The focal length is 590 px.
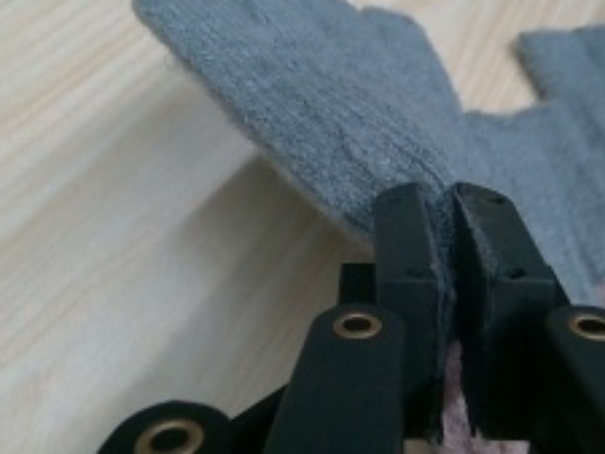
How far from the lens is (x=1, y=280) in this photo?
0.518 feet

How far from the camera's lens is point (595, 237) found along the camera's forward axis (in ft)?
0.553

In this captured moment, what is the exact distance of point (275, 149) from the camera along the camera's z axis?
12.0 cm

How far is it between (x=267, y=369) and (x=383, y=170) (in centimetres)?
6.5

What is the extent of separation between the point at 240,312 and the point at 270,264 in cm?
1.6

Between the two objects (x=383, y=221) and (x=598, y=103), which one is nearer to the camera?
(x=383, y=221)

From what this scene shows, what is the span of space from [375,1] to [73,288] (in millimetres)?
142

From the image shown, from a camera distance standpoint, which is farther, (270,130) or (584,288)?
(584,288)

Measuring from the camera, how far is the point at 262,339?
0.509 ft

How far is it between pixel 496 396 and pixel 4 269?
0.426ft

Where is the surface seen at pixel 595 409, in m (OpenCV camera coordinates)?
(0.029, 0.019, 0.056)

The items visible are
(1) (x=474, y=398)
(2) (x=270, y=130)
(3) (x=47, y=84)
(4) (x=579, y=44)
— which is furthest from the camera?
(4) (x=579, y=44)

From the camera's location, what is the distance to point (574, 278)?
0.162 meters

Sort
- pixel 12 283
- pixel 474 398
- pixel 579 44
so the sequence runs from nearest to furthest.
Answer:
pixel 474 398
pixel 12 283
pixel 579 44

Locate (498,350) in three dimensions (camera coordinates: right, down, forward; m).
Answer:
(0.026, 0.017, 0.077)

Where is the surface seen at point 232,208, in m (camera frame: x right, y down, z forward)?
(-0.019, -0.006, 0.171)

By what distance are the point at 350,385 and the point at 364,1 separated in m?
0.182

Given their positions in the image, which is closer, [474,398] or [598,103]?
[474,398]

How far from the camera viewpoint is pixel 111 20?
198mm

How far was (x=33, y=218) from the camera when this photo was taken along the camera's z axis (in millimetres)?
166

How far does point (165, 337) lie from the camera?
154mm

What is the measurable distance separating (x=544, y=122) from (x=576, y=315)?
0.137m

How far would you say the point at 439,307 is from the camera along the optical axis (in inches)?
3.11
